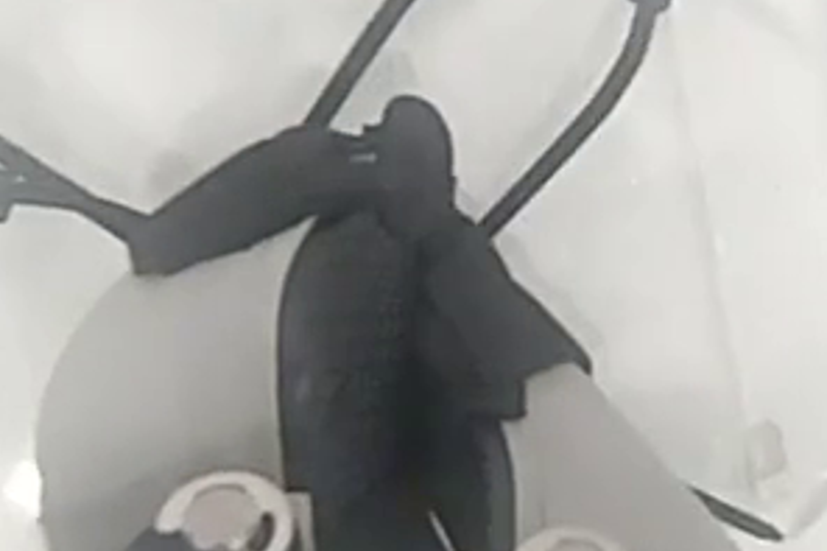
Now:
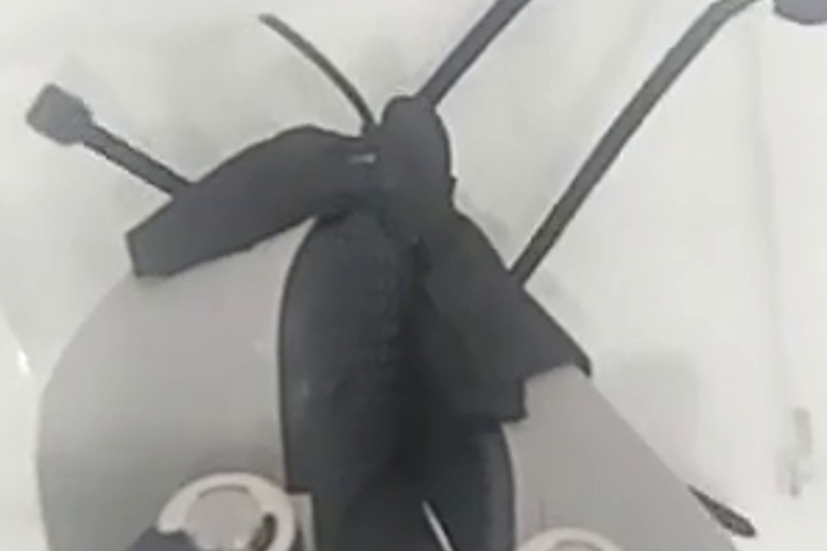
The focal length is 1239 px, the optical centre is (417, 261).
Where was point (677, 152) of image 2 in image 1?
[608, 173]
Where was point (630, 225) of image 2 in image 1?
[570, 248]
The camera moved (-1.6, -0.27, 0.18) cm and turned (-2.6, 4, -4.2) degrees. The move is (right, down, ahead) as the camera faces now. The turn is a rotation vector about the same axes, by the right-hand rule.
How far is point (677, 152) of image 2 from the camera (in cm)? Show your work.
In image 1: (608, 173)
Lens distortion: small
Corrected for the turn = (608, 173) rotated by (2.6, -4, 4.2) degrees = (529, 128)
Parallax in x = 529 − 677 = -148 px
Pixels from centre = 529 − 417 = 112 px
Depth = (focal length × move right − pixels from centre × move ahead) / parallax = (1239 × (-1.6) − 112 × 0.18) / (-148) = (-1982.4 − 20.16) / (-148) = -2002.56 / (-148) = 13.5 cm
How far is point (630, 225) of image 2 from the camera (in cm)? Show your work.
In image 1: (570, 248)
Lens distortion: small
Corrected for the turn = (570, 248) rotated by (2.6, -4, 4.2) degrees = (486, 200)
Parallax in x = 486 − 630 = -144 px
Pixels from centre = 486 − 417 = 69 px
Depth = (focal length × move right − pixels from centre × move ahead) / parallax = (1239 × (-1.6) − 69 × 0.18) / (-144) = (-1982.4 − 12.42) / (-144) = -1994.82 / (-144) = 13.9 cm
